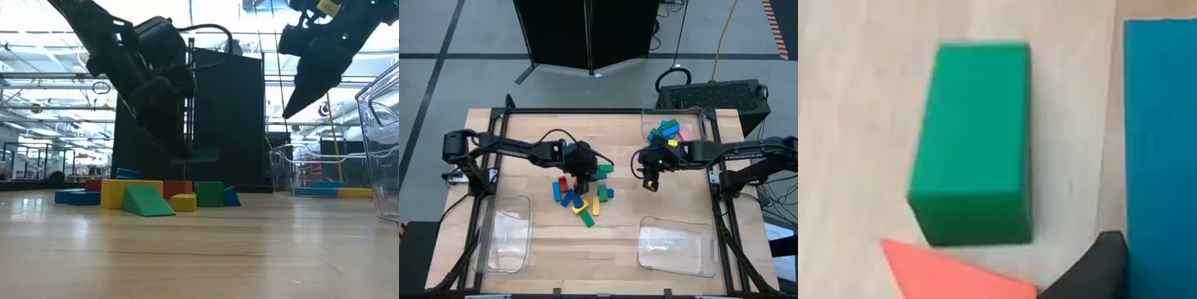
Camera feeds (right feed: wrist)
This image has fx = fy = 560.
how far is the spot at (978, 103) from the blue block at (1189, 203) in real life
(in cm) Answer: 8.9 centimeters
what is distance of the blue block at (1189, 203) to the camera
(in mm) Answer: 91 millimeters
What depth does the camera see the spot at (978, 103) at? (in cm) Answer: 16.9 centimeters
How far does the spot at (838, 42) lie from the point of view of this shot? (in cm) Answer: 19.6 centimeters
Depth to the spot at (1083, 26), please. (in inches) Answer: 7.3 inches
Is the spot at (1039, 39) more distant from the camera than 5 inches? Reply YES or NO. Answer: YES
